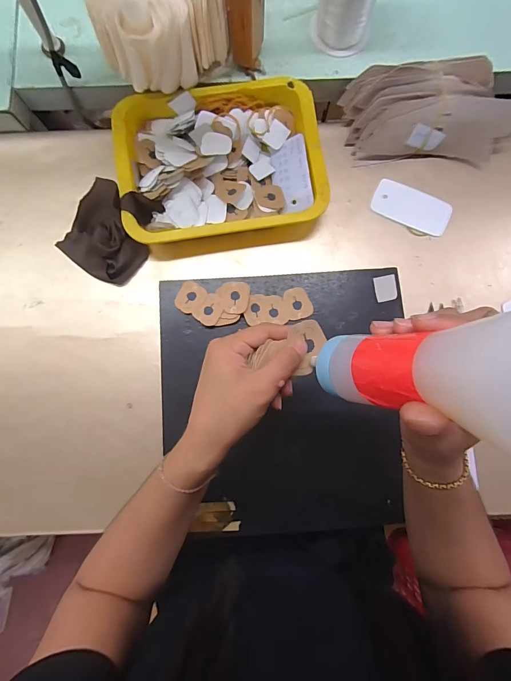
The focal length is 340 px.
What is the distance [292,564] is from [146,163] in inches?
20.08

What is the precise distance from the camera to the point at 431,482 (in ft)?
0.844

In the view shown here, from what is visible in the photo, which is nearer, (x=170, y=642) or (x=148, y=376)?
(x=170, y=642)

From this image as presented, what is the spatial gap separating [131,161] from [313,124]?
23.4 cm

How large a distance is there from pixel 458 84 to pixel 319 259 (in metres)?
0.262

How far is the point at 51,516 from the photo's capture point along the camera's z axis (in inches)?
15.74

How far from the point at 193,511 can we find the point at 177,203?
35.0 centimetres

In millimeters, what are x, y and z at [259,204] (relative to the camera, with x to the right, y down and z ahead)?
(5, -175, 440)

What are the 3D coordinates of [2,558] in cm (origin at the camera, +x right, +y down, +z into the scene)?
(-57.8, 49.7, 77.9)

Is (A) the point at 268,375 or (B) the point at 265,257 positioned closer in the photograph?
(A) the point at 268,375

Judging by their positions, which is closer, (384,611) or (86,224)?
(384,611)

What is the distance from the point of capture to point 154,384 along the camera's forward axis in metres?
0.436

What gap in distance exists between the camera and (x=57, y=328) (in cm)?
44.0

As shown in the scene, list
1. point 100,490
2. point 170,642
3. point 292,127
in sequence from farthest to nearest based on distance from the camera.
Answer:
point 292,127
point 100,490
point 170,642

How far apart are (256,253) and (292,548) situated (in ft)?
1.197

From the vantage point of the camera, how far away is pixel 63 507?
0.402 m

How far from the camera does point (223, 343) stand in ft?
0.855

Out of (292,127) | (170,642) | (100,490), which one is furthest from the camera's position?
(292,127)

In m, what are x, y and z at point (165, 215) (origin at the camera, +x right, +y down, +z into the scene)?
(-0.114, -0.159, 0.433)

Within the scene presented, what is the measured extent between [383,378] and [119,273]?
37.2cm

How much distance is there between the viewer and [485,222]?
457 millimetres

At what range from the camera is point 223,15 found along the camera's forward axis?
38.4cm

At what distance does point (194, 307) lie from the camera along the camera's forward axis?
0.416 meters
